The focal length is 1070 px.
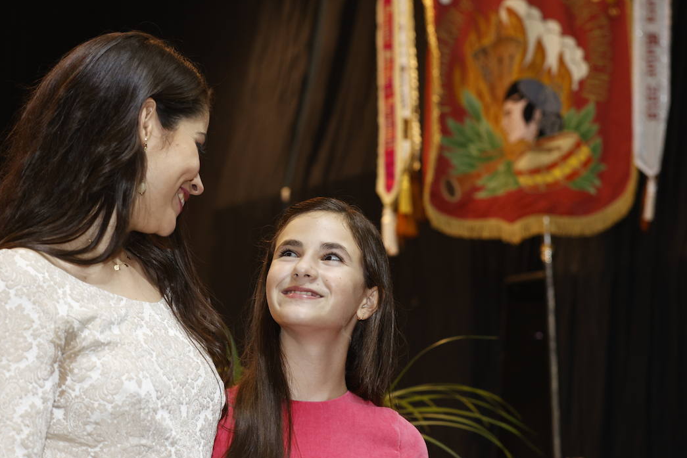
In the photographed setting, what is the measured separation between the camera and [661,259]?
3.74 metres

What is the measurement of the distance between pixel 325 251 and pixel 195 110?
0.50m

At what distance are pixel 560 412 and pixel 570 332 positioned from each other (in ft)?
0.97

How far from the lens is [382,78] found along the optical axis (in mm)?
4115

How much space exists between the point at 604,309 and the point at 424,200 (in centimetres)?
75

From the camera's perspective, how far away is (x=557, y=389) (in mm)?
3871

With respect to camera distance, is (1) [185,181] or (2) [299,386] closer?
(1) [185,181]

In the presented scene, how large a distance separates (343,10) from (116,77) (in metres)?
3.51

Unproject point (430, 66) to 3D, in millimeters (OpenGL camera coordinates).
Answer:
(320, 599, -3976)

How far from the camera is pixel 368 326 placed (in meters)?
2.11

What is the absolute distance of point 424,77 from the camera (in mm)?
4403

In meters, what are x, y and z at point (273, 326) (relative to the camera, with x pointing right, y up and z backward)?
(-0.13, -0.19, -2.05)

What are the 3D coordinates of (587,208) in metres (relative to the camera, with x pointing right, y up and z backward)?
(0.84, 0.07, -3.71)

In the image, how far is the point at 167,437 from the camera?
59.1 inches

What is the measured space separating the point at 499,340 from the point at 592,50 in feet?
3.76

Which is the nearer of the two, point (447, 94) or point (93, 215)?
point (93, 215)

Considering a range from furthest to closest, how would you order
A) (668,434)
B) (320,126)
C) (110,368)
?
(320,126) → (668,434) → (110,368)

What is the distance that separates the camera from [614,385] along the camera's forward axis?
3799mm

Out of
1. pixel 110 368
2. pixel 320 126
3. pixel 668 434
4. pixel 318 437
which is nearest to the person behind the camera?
pixel 110 368

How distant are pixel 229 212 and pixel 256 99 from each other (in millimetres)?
578

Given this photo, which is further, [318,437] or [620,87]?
[620,87]

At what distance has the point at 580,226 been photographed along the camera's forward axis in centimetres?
371

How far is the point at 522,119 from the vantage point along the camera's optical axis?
3.78 metres
